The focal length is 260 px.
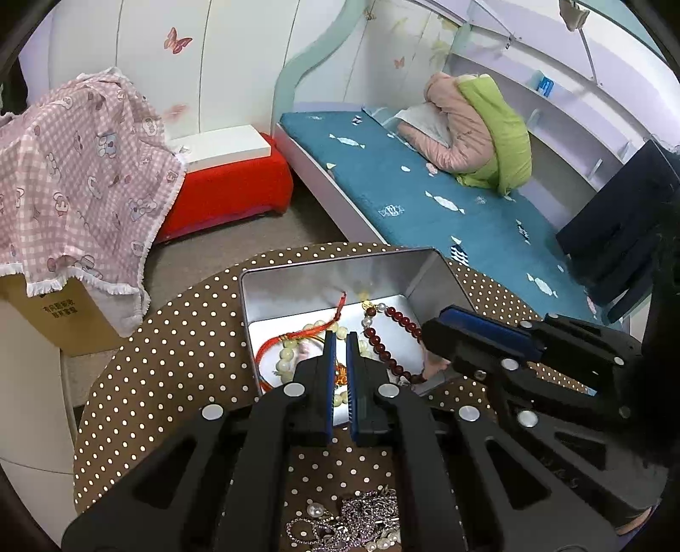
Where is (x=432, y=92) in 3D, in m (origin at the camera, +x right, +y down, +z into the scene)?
(0.468, -0.915, 1.024)

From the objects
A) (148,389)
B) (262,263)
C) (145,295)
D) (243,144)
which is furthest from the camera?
(243,144)

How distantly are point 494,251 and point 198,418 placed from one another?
965 mm

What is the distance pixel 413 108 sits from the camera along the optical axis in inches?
44.09

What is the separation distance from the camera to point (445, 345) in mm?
114

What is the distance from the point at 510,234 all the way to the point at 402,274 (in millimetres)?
992

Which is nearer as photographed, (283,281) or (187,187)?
(283,281)

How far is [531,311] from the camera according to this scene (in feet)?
0.885

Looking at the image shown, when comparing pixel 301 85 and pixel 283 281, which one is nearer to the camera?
pixel 283 281

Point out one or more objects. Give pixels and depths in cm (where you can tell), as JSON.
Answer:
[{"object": "polka-dot table", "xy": [170, 360], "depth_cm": 15.6}, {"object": "dark-red bead bracelet", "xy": [381, 346]}, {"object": "metal tin", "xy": [327, 276], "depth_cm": 17.0}]

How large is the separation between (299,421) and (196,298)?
16.5 centimetres

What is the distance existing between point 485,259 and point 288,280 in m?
0.794

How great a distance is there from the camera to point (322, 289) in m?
0.182

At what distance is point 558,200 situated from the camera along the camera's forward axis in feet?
3.524

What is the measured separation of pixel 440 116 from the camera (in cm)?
104.7

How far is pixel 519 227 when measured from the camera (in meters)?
0.992

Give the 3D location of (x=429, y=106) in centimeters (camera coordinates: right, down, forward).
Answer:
(45.7, -85.0, 107.7)

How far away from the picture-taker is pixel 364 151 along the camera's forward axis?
103.0 cm
